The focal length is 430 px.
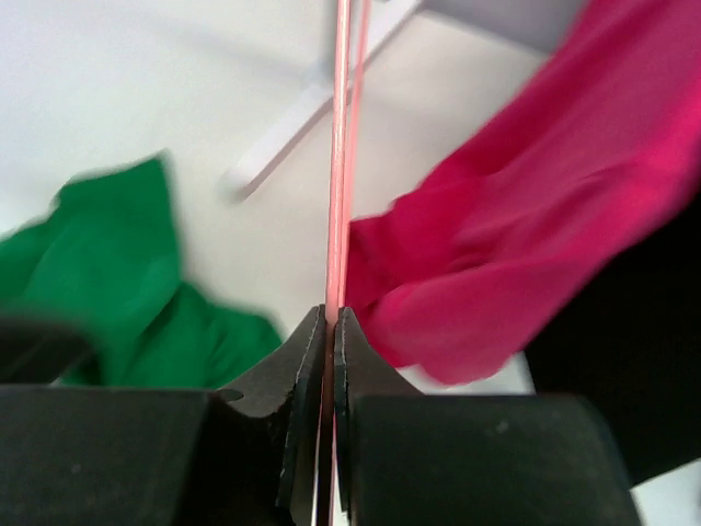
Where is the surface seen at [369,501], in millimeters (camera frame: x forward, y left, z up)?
(32, -1, -17)

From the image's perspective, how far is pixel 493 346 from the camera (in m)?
0.216

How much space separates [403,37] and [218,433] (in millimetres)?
613

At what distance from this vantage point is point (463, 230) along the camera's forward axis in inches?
13.21

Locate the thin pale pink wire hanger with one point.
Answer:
(338, 166)

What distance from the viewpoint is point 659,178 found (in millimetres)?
130

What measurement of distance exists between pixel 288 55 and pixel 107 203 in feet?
0.918

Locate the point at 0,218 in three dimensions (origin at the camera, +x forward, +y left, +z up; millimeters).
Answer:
(444, 367, 53)

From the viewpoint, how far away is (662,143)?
5.08 inches

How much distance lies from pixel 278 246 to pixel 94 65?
32.1cm

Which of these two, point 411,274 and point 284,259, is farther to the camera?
point 284,259

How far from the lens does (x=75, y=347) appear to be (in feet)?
0.844

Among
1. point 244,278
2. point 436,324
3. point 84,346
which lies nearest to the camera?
point 436,324

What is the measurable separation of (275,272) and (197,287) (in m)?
0.079

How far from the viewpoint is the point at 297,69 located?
0.526 metres

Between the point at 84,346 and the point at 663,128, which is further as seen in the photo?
the point at 84,346

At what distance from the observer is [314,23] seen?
54.8 centimetres

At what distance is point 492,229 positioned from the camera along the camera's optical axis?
0.837ft
